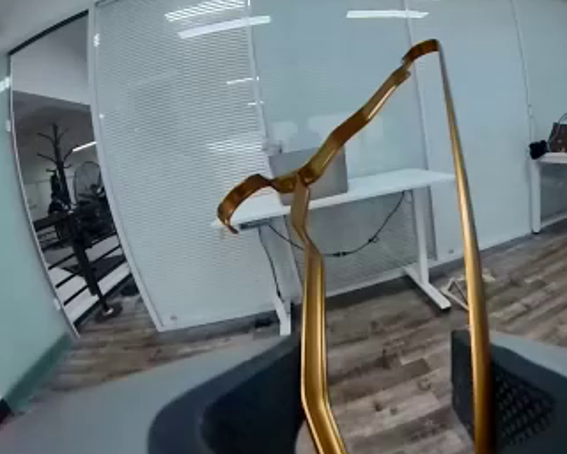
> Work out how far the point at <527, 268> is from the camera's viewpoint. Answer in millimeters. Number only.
1317
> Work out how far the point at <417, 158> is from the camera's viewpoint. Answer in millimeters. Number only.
1642
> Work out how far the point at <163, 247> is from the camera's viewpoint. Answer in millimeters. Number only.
1867
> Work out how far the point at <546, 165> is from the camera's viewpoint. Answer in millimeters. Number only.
1576
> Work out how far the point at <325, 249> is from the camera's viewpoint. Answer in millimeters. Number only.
1834
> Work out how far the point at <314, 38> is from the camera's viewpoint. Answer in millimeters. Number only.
1490
